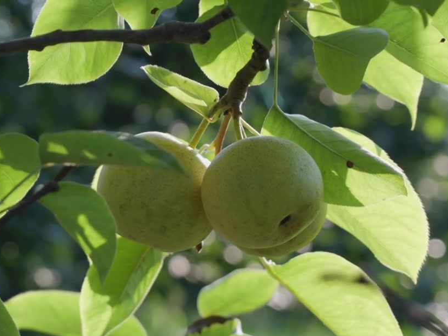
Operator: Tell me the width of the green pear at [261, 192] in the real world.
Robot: About 60mm across.
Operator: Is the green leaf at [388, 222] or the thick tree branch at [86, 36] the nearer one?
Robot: The thick tree branch, it seems.
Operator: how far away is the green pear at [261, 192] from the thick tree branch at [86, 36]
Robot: Close to 127mm.
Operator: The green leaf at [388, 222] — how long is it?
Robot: It's 93mm long.
